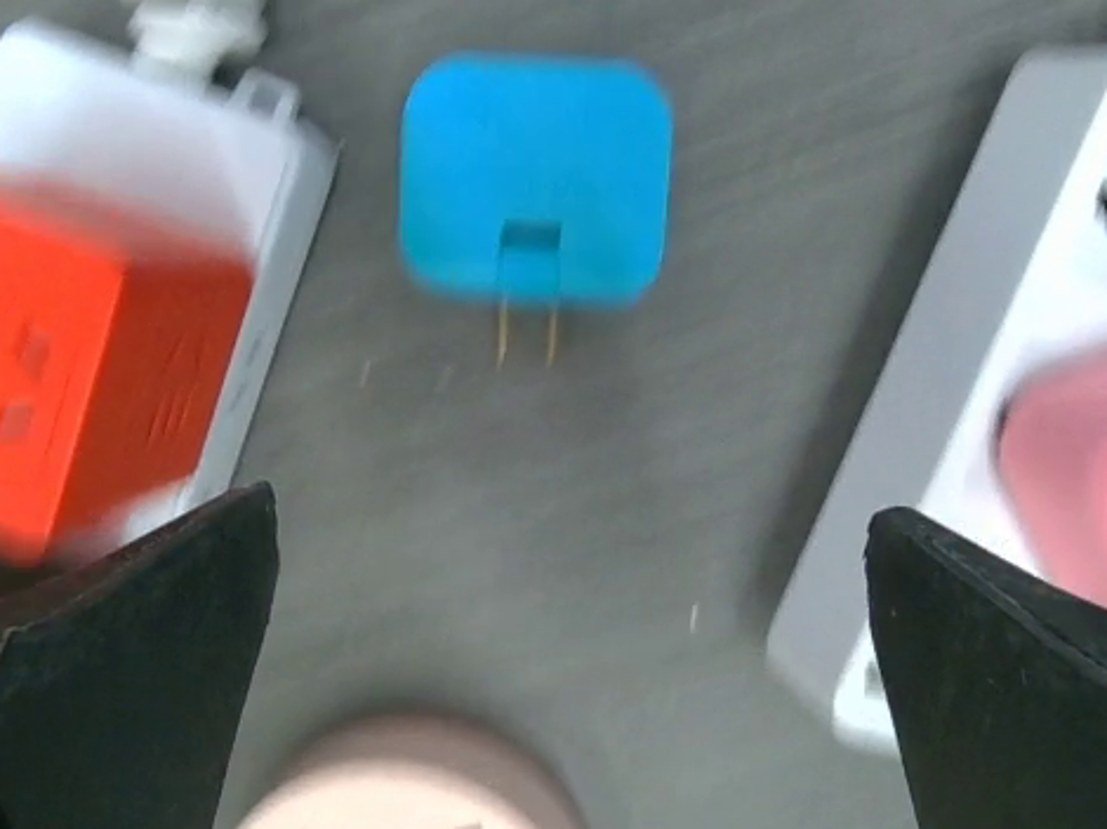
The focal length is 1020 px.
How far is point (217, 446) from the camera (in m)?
0.255
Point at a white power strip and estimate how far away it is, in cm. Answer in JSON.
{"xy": [196, 154], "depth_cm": 23.4}
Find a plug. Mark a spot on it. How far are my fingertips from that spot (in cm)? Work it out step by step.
Where the fingertips would meet: at (566, 526), depth: about 14.9 cm
Plug: at (535, 135), depth: about 24.3 cm
Forward = object depth - fingertip depth = 24.3 - 14.9 = 9.4 cm
Right of the fingertips: about -0.9 cm
Down from the fingertips: about -8.3 cm
Distance = sqrt(forward^2 + right^2 + down^2) = sqrt(9.4^2 + (-0.9)^2 + (-8.3)^2) = 12.6 cm
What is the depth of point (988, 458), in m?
0.218
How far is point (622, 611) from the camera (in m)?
0.273
